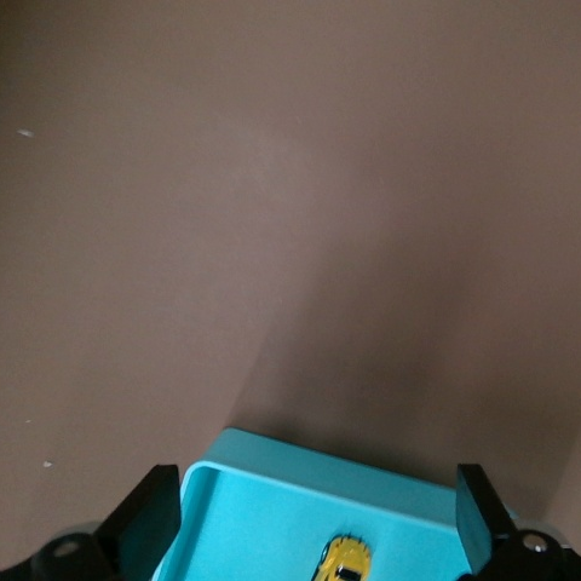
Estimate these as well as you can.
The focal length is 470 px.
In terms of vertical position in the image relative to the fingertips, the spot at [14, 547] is further down.
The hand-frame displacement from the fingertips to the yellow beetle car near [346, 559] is 0.8 centimeters to the right, 21.0 centimeters down and 25.7 centimeters forward.
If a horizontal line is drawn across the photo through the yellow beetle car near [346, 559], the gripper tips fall above it.
